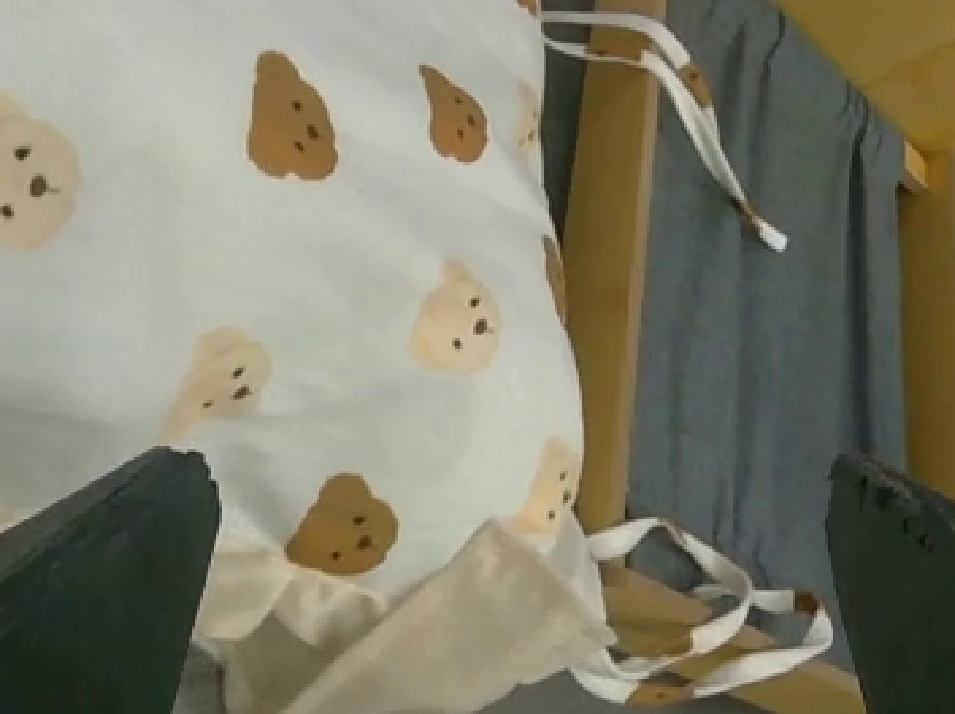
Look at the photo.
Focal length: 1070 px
Q1. For alignment with the rail at pixel (x=620, y=174), is a rightward move of the end effector required? Answer yes or no.
A1. yes

Q2. How distant is the cushion at pixel (x=82, y=96) from the gripper fingertips? No need to be exact.
A2. 18 centimetres

Q3. gripper pushed 20 centimetres where it points... still short of the rail at pixel (x=620, y=174)? Answer yes or no.
A3. yes

